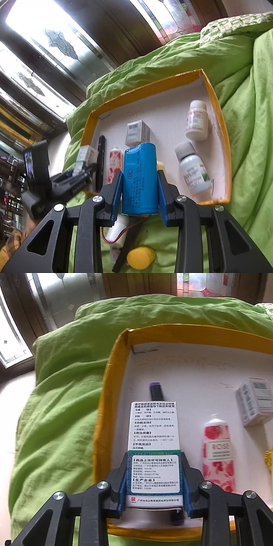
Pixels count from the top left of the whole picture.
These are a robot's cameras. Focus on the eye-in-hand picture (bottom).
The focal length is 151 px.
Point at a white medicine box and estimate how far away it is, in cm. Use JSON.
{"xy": [153, 433], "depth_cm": 9.8}
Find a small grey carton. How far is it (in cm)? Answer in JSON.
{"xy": [256, 401], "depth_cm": 12.8}
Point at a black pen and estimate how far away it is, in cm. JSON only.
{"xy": [156, 390], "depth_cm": 15.9}
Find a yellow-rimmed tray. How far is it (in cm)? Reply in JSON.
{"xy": [105, 408], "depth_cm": 12.8}
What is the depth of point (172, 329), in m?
0.177
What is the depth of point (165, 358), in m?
0.195
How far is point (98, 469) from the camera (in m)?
0.105
